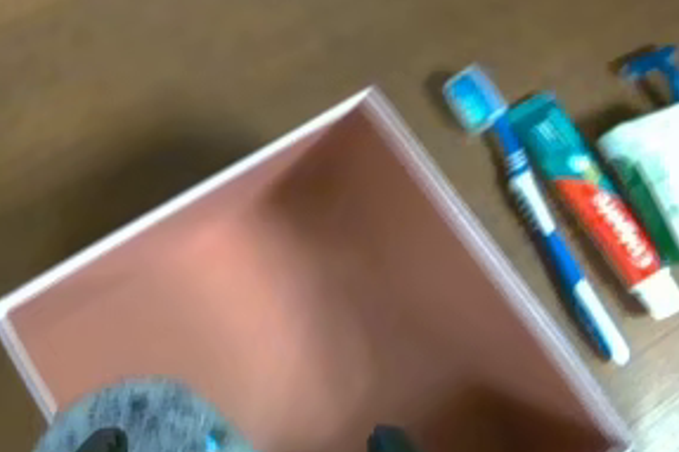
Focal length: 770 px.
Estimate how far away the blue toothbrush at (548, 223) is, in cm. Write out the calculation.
Physical span ≈ 18.8 cm
Opposite edges: (458, 73), (628, 357)
Span in pixels = √((628 - 458)² + (357 - 73)²) = 331 px
Depth = focal length · physical span / span in pixels = 770 · 18.8 / 331 = 43.7 cm
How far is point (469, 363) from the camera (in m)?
0.392
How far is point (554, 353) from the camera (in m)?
0.328
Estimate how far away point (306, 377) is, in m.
0.398
